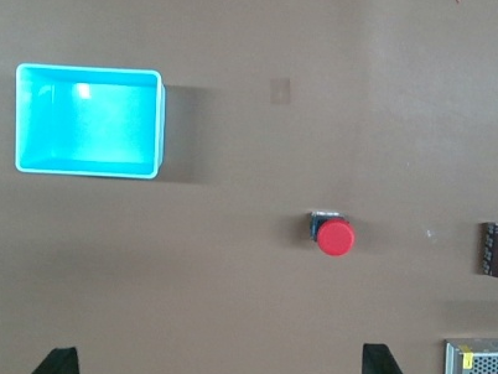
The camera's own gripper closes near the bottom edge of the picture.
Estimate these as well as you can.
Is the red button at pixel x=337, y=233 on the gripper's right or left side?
right
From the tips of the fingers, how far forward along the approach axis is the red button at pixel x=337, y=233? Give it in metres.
0.324
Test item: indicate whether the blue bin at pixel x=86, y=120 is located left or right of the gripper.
left
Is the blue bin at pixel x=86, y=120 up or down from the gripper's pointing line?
up
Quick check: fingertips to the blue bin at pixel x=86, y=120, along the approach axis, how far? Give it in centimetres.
39.6
